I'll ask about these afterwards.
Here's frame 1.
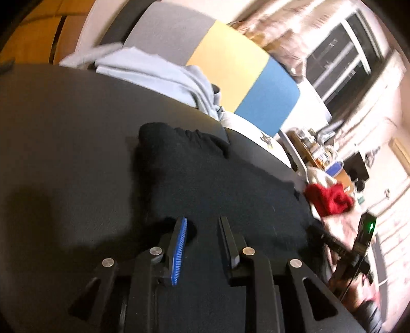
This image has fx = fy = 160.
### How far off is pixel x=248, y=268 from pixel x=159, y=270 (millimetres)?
44 millimeters

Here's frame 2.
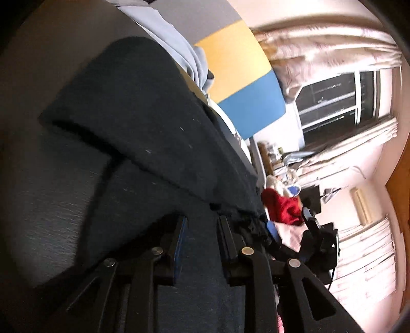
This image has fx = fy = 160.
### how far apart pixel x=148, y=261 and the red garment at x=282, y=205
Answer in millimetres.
531 millimeters

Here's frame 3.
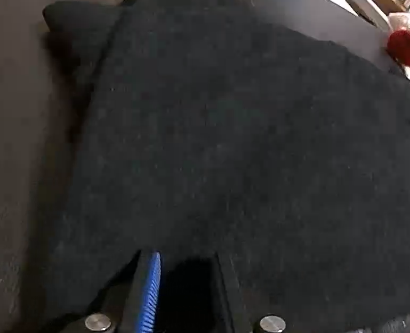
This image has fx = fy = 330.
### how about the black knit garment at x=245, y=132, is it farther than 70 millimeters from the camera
Yes

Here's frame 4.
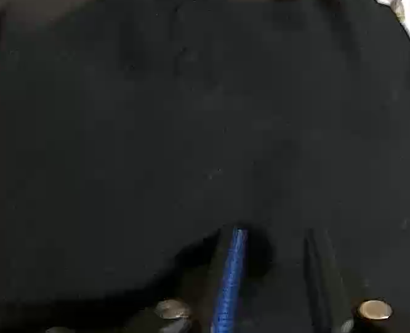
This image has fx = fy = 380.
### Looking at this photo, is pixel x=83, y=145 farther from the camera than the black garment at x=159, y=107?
No

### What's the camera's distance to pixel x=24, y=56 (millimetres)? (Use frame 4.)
129 millimeters

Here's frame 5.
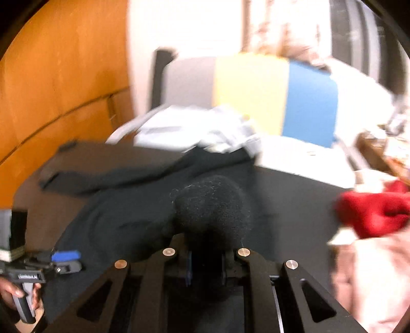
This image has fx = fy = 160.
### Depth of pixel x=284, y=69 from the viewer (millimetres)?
630 millimeters

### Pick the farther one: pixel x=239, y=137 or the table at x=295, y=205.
Pixel x=239, y=137

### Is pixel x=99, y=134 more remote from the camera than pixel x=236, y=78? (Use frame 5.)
Yes

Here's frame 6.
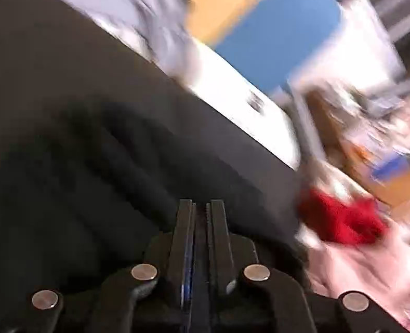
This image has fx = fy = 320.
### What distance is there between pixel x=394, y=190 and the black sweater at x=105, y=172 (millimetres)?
2485 millimeters

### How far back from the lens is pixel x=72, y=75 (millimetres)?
334 millimeters

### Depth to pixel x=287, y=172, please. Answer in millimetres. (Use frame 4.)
180 millimeters

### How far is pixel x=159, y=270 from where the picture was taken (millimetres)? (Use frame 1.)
61 millimeters

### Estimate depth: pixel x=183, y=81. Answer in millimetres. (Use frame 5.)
876 millimeters

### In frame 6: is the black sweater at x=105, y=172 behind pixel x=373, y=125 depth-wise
No

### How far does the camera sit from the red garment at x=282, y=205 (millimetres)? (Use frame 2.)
498 millimeters

